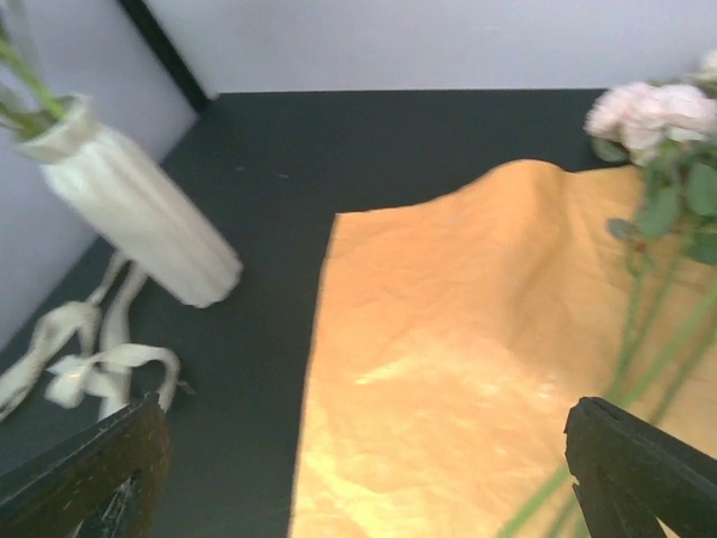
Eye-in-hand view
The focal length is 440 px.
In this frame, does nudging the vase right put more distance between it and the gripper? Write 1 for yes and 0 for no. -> 0
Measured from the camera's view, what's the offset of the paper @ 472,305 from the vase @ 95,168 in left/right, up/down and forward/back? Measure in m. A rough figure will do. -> Right 0.31 m, down 0.11 m and forward 0.02 m
